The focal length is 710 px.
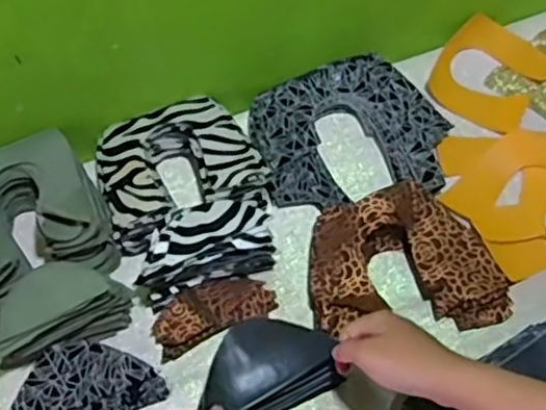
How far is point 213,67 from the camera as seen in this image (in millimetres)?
747

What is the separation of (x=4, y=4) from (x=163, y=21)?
14.9 cm

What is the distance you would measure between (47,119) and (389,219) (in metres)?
0.355

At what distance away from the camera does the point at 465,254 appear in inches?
26.91

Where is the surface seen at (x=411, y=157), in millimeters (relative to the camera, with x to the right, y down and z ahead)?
(142, -49, 739)

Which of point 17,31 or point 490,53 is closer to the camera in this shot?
point 17,31

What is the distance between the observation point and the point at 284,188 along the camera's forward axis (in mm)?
743

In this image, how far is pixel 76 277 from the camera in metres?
0.633

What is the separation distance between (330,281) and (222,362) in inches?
5.00

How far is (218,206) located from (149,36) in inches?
7.06

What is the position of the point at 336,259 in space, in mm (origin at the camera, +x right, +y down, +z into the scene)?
(60, 52, 673)

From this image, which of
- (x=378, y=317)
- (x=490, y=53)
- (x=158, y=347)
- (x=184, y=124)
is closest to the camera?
(x=378, y=317)

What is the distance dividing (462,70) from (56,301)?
1.719 ft

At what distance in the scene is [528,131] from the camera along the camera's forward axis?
769 millimetres

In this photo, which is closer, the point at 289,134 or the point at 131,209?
the point at 131,209

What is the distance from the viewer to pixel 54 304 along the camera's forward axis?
621 millimetres

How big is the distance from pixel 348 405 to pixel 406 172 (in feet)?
0.805

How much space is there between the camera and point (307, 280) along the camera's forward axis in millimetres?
700

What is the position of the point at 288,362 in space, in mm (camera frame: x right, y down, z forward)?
(13, 135, 609)

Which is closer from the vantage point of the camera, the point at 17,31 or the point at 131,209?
the point at 17,31

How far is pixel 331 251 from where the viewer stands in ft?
2.223

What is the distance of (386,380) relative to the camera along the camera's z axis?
54.4cm

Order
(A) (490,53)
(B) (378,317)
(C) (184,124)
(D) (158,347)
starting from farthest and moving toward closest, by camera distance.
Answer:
(A) (490,53)
(C) (184,124)
(D) (158,347)
(B) (378,317)
